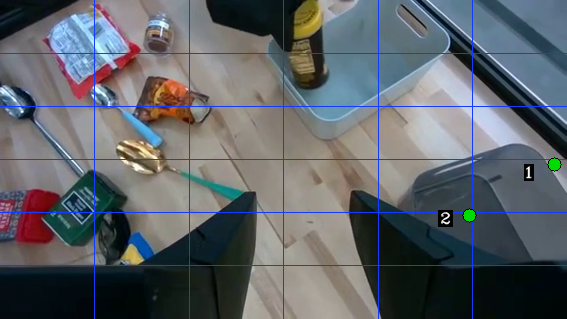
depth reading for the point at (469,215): 13.2 inches
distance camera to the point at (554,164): 14.4 inches
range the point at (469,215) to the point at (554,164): 5.7 inches
